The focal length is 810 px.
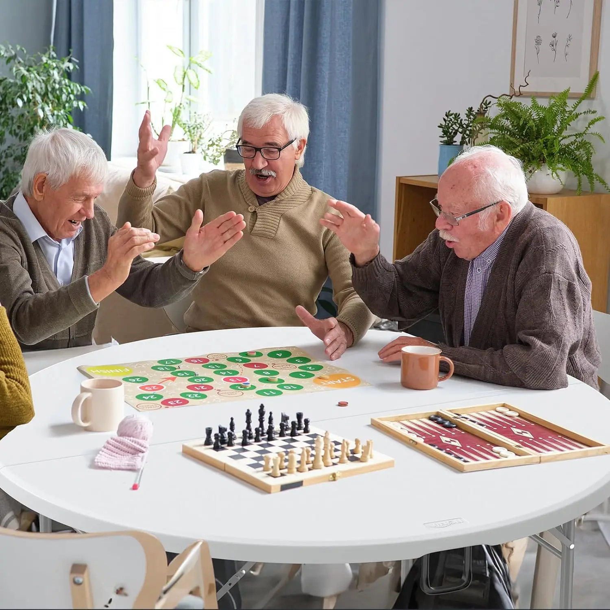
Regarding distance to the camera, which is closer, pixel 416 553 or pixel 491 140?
pixel 416 553

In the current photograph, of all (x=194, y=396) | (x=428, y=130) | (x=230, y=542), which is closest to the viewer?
(x=230, y=542)

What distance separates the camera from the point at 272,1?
14.9 feet

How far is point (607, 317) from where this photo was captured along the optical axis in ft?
7.41

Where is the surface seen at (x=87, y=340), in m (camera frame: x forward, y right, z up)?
(2.30, -0.62, -0.10)

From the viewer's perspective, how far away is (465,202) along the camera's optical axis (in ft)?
6.26

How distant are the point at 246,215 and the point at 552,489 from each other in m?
1.49

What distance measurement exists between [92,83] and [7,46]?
70cm

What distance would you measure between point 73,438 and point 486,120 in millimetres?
2349

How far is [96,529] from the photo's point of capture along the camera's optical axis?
1088 mm

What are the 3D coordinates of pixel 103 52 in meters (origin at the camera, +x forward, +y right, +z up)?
(5.92, -1.48, 1.85)

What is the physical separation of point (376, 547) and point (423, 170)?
3169 millimetres

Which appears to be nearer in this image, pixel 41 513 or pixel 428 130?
pixel 41 513

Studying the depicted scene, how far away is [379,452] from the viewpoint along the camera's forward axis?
1.33m

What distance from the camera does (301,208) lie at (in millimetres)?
2498

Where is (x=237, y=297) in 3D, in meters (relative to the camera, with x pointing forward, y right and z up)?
(2.47, -0.21, 0.02)

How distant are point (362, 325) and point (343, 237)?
0.76 feet

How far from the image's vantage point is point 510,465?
1303 mm

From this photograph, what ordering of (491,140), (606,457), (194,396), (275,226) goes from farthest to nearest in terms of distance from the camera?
(491,140) → (275,226) → (194,396) → (606,457)

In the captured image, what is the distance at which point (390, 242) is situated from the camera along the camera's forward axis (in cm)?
423

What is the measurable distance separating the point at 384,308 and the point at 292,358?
36 cm

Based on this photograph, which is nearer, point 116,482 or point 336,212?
point 116,482

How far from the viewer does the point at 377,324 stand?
3.92 metres
